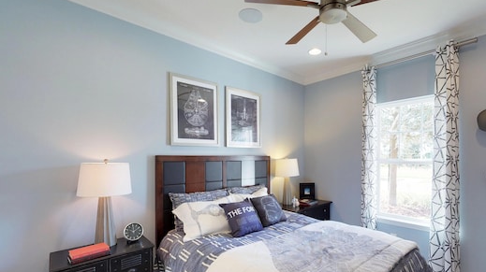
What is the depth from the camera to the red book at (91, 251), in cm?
176.2
